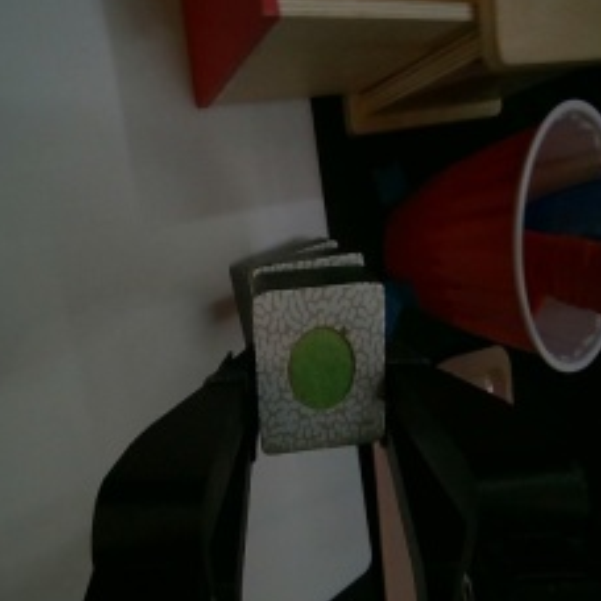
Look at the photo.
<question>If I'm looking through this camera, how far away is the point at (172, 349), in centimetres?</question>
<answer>21.1 cm or so.</answer>
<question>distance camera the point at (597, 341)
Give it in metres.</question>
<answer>Roughly 0.235 m from the viewpoint.</answer>
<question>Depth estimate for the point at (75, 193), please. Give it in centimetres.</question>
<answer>Its depth is about 18.4 cm.</answer>
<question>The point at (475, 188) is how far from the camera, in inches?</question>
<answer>I'd estimate 9.3 in.</answer>
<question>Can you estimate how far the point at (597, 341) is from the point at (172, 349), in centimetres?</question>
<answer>Best guess: 23.7 cm.</answer>
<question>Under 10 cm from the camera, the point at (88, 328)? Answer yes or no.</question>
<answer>No.</answer>
